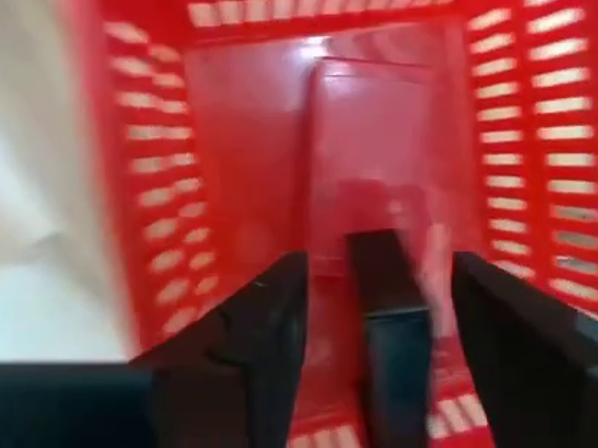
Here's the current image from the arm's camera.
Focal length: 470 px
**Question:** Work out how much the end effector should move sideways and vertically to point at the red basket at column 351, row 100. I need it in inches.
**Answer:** 0.3 left and 1.3 up

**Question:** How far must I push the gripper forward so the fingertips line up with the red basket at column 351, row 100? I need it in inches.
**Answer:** 1.4

